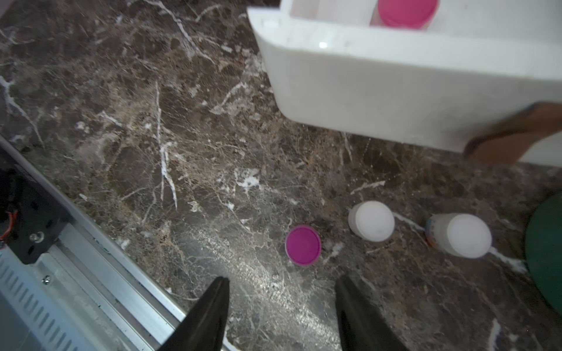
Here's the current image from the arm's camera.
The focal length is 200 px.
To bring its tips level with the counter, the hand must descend 118 mm.
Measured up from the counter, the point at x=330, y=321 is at 0 mm.
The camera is 220 mm above the counter.
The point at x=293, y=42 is 147 mm above the counter.
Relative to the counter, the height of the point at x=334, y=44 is 147 mm.
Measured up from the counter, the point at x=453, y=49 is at 147 mm.
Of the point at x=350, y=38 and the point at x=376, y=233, the point at x=350, y=38 is higher.
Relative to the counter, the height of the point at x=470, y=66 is 147 mm.
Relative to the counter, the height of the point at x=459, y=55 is 147 mm.
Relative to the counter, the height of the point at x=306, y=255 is 33 mm.
